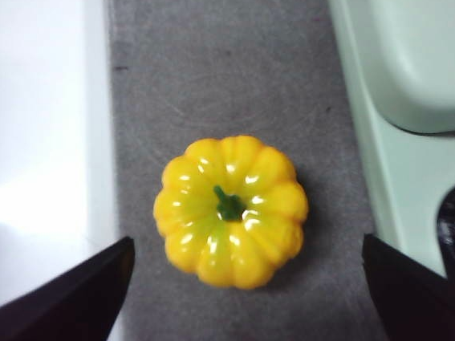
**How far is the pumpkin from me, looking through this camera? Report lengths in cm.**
Around 16.7 cm.

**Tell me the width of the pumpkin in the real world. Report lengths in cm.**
Around 7.5 cm.

